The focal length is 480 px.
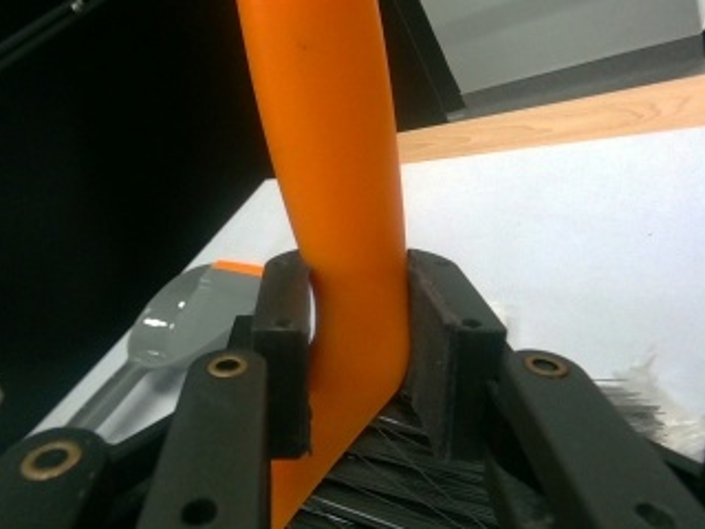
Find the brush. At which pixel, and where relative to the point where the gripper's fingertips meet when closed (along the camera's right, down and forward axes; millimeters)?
[333, 142], offset (-3, -28, -27)

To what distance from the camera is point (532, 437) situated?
2.46 inches

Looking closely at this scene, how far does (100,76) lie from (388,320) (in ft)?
2.47

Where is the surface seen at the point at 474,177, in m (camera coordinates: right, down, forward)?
(0.102, -0.074, 0.414)

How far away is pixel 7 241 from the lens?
23.22 inches

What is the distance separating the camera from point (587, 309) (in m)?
0.27

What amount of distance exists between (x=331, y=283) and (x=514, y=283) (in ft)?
0.78

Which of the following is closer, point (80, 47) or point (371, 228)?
point (371, 228)

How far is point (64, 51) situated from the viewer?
2.111 ft

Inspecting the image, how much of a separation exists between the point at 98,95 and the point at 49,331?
347 millimetres

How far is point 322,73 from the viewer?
0.269ft

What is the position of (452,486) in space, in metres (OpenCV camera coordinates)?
(0.047, 0.104, 0.229)

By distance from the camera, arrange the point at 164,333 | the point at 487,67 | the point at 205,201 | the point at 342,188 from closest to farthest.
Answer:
the point at 342,188 < the point at 164,333 < the point at 205,201 < the point at 487,67

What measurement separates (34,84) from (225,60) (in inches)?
13.02

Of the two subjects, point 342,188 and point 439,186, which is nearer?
point 342,188

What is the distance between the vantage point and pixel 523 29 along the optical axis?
166.8 cm

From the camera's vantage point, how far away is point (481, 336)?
0.08 metres

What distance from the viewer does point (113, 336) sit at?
0.68 m
